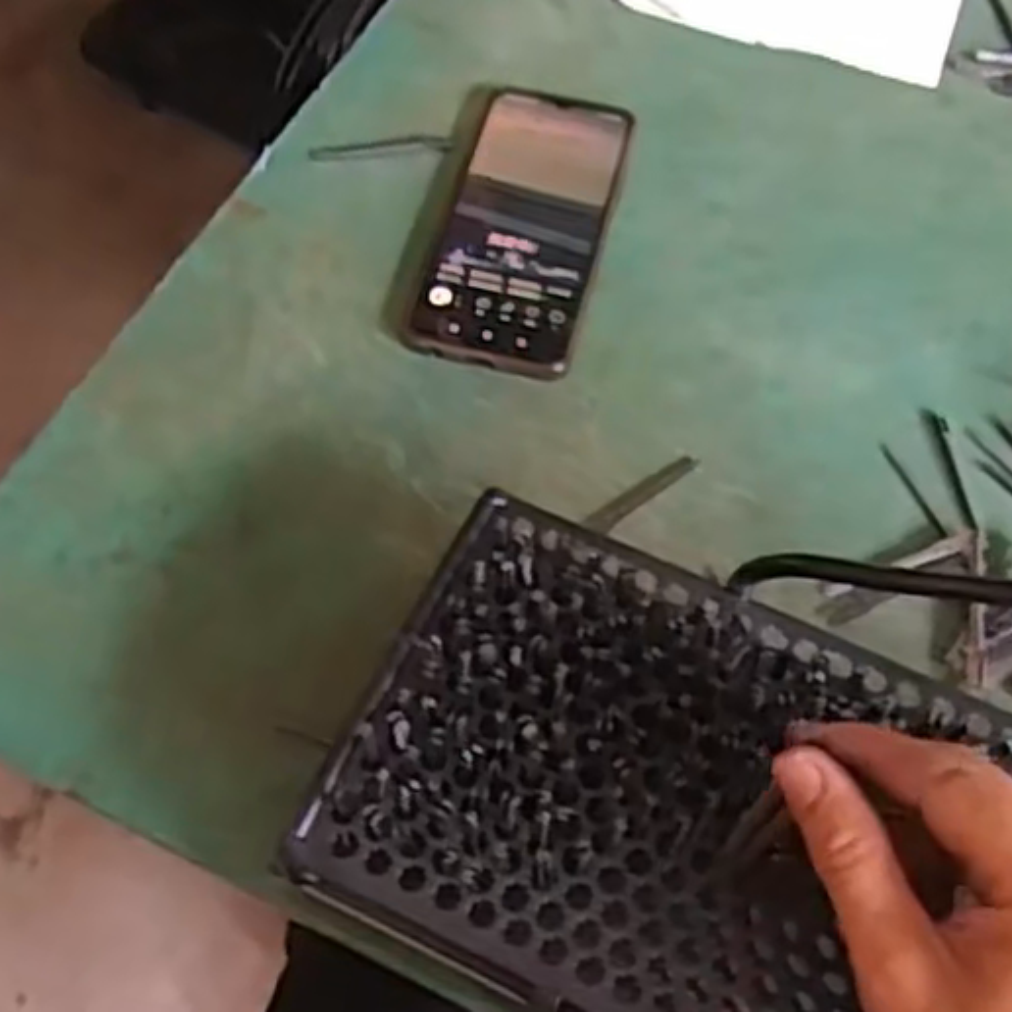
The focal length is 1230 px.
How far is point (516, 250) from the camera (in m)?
0.571
